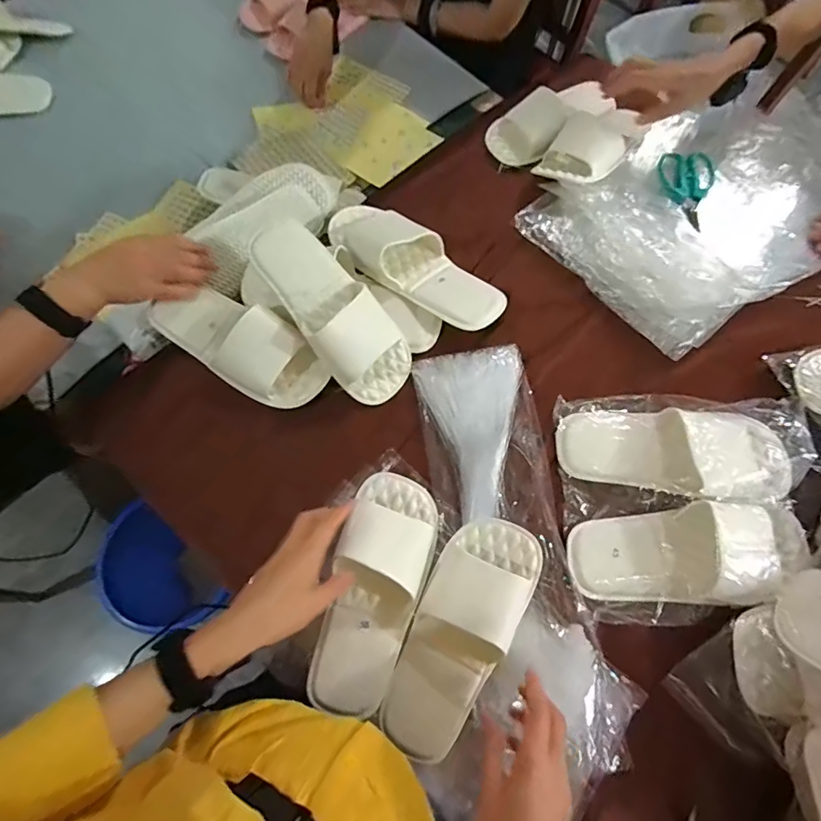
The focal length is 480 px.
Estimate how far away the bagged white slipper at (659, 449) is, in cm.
56.9
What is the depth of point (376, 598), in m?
0.485
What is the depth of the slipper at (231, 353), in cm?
60.1
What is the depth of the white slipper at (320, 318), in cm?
58.9
